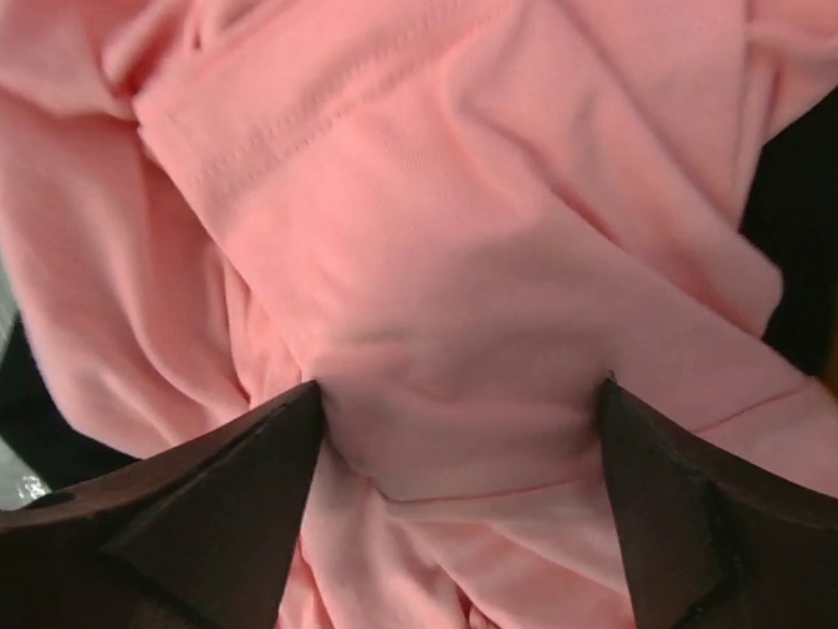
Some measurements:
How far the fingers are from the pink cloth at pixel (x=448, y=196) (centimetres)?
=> approx 5.1 cm
